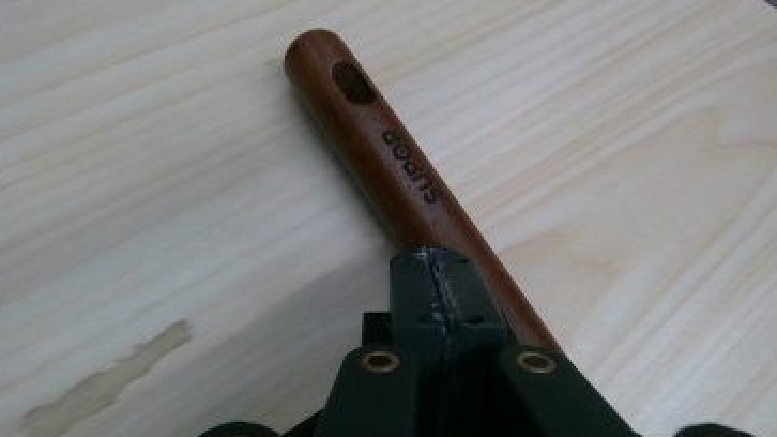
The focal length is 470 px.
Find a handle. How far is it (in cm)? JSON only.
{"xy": [384, 151], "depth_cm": 9.7}
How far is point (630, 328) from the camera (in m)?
0.13
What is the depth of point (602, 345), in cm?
12.4
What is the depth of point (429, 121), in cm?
13.7
